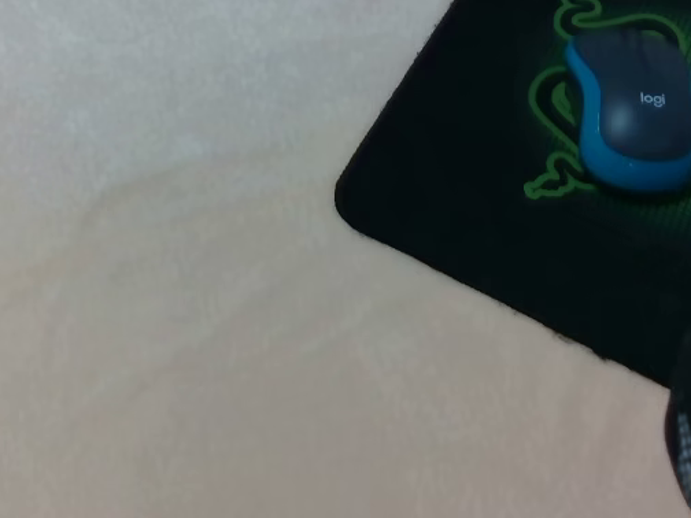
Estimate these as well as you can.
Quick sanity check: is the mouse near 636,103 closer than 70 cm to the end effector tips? Yes
